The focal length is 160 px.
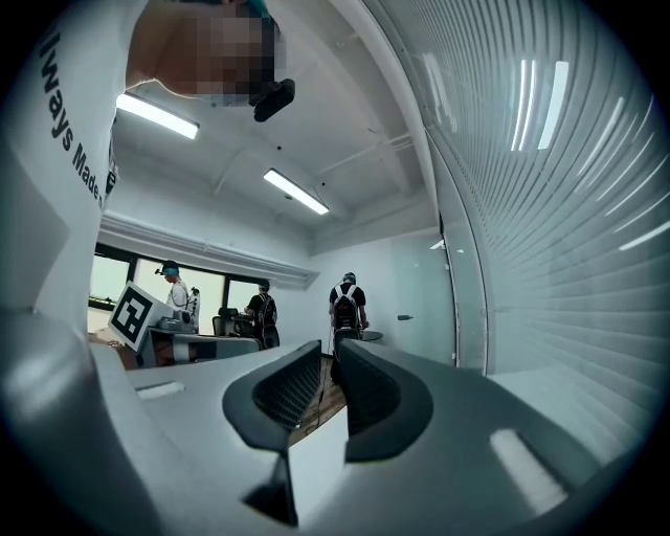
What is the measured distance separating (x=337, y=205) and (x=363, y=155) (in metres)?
1.178

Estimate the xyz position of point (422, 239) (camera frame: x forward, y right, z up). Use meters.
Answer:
(2.383, 1.440, 0.417)

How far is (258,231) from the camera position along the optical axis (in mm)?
3047

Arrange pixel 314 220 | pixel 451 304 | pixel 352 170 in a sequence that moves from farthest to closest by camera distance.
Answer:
1. pixel 314 220
2. pixel 352 170
3. pixel 451 304

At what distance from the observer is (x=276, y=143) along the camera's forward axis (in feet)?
6.718

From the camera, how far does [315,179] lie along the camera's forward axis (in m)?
2.733

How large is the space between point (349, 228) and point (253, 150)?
2404 millimetres

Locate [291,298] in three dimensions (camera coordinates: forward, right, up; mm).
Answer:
(3532, -986, -789)

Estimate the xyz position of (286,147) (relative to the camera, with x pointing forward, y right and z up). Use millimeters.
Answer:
(2115, -760, 1862)

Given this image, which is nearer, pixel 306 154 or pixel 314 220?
pixel 306 154

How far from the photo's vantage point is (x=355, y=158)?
2329 millimetres

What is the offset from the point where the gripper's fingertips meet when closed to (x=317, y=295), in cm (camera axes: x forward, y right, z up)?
(332.1, -35.9, -63.1)

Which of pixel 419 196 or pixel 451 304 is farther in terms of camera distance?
pixel 419 196

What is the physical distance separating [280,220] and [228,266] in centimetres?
151.2

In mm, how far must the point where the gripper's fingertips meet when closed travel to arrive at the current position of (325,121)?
2654

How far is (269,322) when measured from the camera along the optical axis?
2.421 meters

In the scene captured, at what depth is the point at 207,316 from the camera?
2.442 metres

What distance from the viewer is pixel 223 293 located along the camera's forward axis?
9.006 ft

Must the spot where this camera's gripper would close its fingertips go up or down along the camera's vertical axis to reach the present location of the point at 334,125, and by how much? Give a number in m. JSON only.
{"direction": "up", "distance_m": 2.038}

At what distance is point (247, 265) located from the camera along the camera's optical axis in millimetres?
2899

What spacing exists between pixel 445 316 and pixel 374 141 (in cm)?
269.0

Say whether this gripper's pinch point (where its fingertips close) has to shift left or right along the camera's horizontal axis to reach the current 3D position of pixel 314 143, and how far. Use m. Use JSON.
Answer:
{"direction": "left", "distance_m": 0.299}

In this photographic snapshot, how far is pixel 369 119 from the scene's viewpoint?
1.687 meters

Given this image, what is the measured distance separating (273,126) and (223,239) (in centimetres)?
206.6

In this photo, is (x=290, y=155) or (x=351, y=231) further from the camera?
(x=351, y=231)

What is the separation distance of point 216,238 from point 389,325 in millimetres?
3332

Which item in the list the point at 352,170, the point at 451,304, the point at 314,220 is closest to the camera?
the point at 451,304
